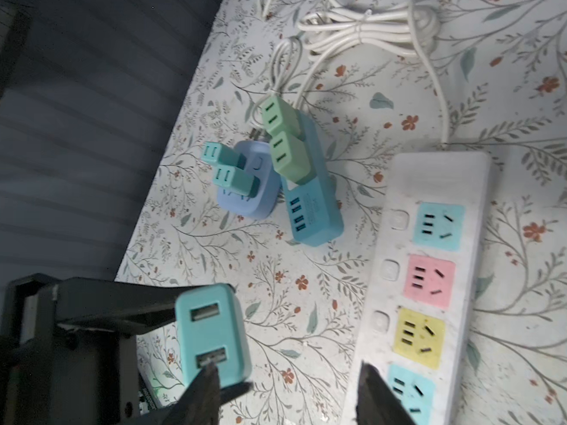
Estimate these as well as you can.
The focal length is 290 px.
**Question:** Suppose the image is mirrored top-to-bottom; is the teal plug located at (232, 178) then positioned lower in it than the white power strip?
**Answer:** yes

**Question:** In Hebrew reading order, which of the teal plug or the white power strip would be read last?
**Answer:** the teal plug

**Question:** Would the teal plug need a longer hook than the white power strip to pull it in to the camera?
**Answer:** yes

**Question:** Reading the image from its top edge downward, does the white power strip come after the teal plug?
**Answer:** yes

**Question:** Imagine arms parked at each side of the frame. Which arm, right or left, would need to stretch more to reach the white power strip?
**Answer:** left

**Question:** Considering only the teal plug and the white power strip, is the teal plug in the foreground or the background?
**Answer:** the background

